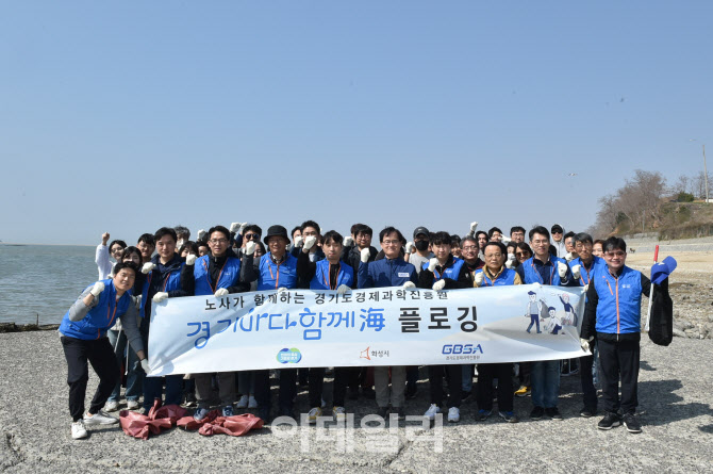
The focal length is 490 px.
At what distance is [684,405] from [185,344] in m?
5.49

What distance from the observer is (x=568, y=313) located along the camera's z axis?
5148mm

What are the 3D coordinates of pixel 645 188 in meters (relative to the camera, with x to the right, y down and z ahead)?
(35.34, -5.99, 60.28)

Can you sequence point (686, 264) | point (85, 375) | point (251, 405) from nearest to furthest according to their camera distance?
point (85, 375) < point (251, 405) < point (686, 264)

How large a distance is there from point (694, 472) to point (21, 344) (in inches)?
383

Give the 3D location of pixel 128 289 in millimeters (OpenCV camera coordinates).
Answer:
(-2247, 513, 4852)

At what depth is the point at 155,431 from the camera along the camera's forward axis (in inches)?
182

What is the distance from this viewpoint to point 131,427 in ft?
15.1

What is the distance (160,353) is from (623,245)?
473cm

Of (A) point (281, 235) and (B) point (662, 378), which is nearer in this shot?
(A) point (281, 235)

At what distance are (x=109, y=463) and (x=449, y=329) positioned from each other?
324 centimetres

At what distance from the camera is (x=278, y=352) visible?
16.2 ft

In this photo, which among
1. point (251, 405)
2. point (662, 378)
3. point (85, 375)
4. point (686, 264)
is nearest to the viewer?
point (85, 375)

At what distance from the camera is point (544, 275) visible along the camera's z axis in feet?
17.9

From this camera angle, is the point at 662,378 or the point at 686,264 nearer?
the point at 662,378

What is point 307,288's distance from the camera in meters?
5.35

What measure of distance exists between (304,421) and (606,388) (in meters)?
2.99

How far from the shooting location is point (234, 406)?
5.59 metres

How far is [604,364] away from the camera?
15.8 ft

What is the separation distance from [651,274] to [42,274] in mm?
44298

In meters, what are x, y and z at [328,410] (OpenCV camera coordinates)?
(-0.31, 1.91, 5.44)

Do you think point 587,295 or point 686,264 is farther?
point 686,264

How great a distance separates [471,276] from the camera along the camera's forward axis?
19.0ft
